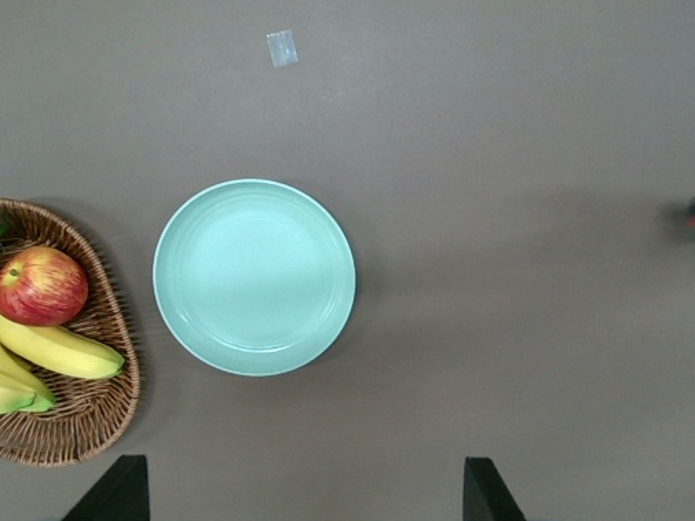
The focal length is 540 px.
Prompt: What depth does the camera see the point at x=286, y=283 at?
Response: 21.3 inches.

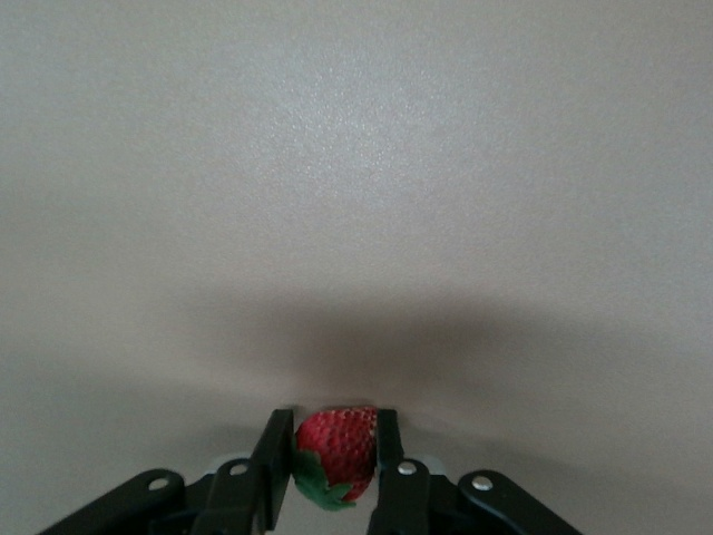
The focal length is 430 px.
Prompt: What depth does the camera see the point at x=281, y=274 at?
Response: 6.1 inches.

